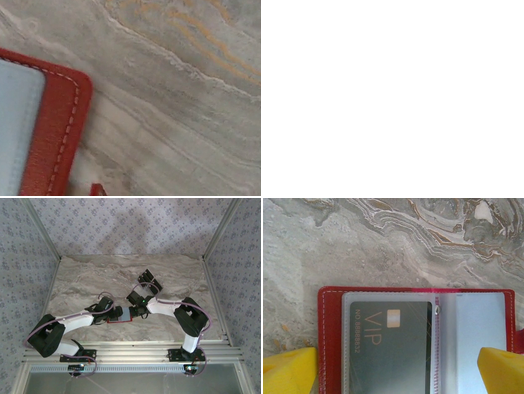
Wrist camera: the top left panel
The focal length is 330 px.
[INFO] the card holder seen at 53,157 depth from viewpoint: 10 cm
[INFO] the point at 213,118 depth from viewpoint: 10 cm
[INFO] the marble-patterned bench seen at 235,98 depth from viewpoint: 10 cm
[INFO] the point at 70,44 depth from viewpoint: 10 cm
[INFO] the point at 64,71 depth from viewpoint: 10 cm
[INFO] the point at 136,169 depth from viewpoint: 10 cm
